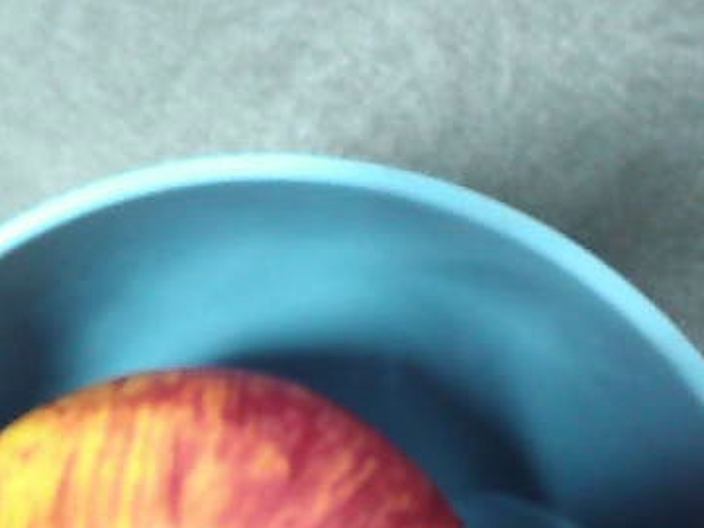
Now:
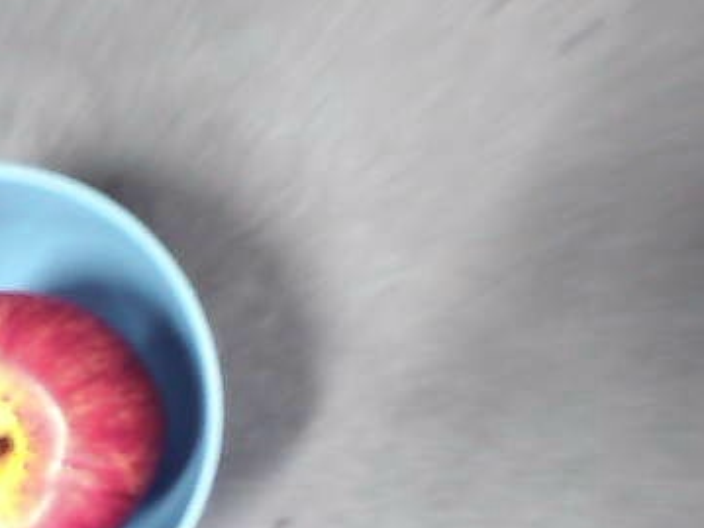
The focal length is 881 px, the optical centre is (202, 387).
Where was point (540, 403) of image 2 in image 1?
out of view
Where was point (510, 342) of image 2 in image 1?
out of view
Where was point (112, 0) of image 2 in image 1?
out of view
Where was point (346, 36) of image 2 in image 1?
out of view
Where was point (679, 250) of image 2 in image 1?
out of view
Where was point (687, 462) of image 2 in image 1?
out of view
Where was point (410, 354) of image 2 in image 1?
out of view
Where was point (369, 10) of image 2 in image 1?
out of view
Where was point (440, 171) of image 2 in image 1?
out of view
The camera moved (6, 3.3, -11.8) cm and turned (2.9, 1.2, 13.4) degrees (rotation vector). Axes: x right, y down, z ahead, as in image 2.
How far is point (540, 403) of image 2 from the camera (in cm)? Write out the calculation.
Match in image 1: out of view, so can't triangulate
Depth ≈ 25.3 cm
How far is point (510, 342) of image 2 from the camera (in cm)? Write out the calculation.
Match in image 1: out of view, so can't triangulate
Depth ≈ 25.5 cm
